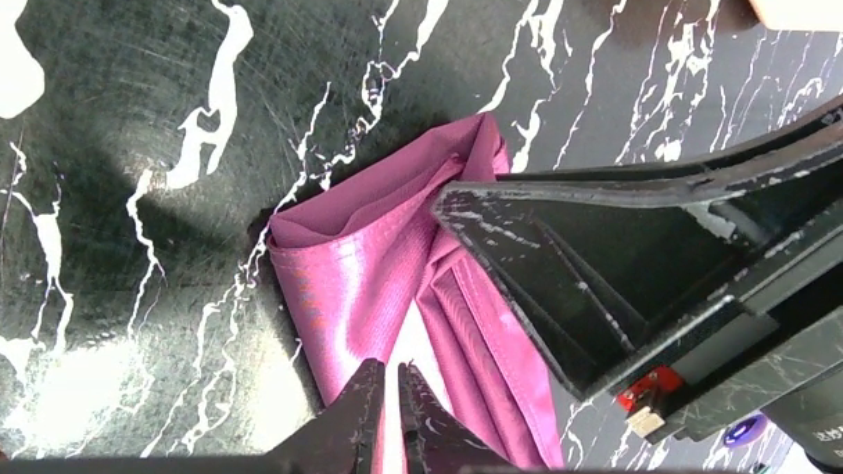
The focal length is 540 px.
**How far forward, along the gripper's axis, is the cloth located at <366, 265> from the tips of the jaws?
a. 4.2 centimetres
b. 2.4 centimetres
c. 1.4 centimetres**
b. 2.4 centimetres

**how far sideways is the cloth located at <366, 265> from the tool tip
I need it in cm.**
left: 0.8 centimetres

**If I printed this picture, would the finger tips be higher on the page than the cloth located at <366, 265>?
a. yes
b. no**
b. no

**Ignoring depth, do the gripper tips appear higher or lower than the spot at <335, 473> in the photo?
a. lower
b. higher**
b. higher

